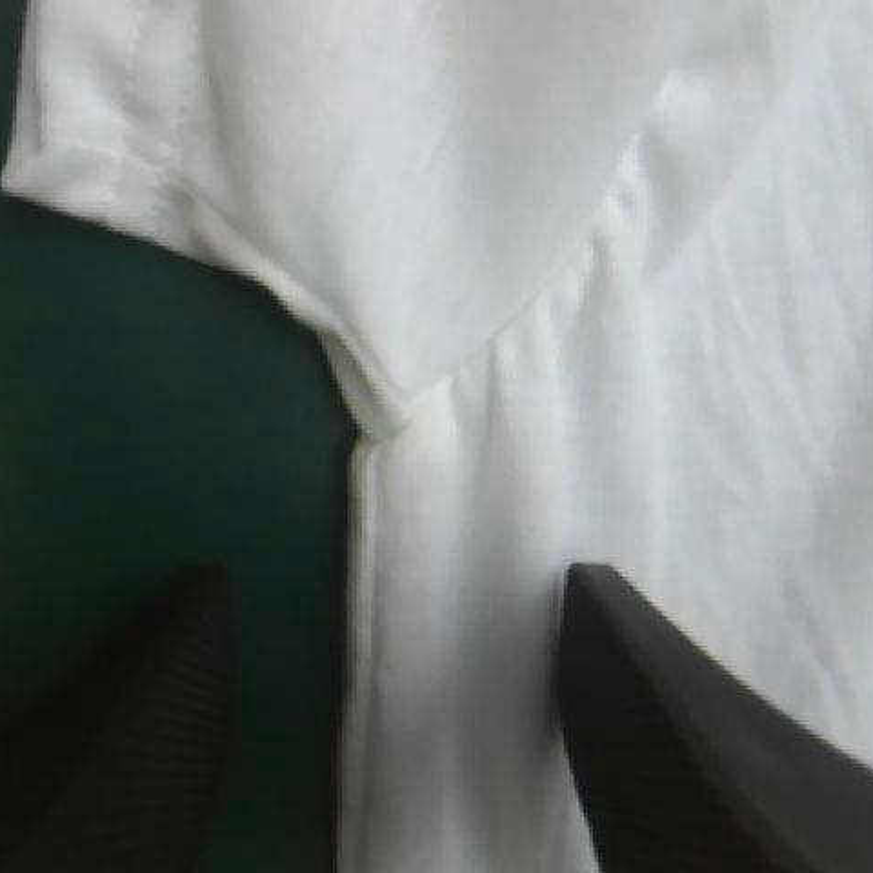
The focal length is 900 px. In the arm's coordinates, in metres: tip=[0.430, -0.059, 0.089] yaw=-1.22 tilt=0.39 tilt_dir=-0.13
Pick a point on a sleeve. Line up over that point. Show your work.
Sleeve: pixel (395, 162)
Spot straight below the gripper: (404, 624)
Offset right in the image ≈ 0.002 m
Offset up in the image ≈ 0.063 m
Image right, in the arm's axes = (cos(yaw), sin(yaw)) = (cos(-1.22), sin(-1.22)) = (0.344, -0.939)
Image up, in the arm's axes = (-sin(yaw), cos(yaw)) = (0.939, 0.344)
Move = offset right * image right + offset up * image up = 0.002 * (0.344, -0.939) + 0.063 * (0.939, 0.344) = (0.060, 0.020) m
New position = tip + move = (0.430, -0.059) + (0.060, 0.020) = (0.490, -0.039) m
Distance to move = sqrt(0.060^2 + 0.020^2) = 0.063 m
Lined up before the move (within 0.02 m)? 0.063 >= 0.02, so no
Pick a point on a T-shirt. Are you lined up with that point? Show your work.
T-shirt: pixel (630, 262)
Spot straight below the gripper: (404, 624)
Offset right in the image ≈ 0.037 m
Offset up in the image ≈ 0.049 m
Image right, in the arm's axes = (cos(yaw), sin(yaw)) = (cos(-1.22), sin(-1.22)) = (0.344, -0.939)
Image up, in the arm's axes = (-sin(yaw), cos(yaw)) = (0.939, 0.344)
Move = offset right * image right + offset up * image up = 0.037 * (0.344, -0.939) + 0.049 * (0.939, 0.344) = (0.059, -0.018) m
New position = tip + move = (0.430, -0.059) + (0.059, -0.018) = (0.489, -0.077) m
Distance to move = sqrt(0.059^2 + (-0.018)^2) = 0.062 m
Lined up (within 0.02 m)? 0.062 >= 0.02, so no
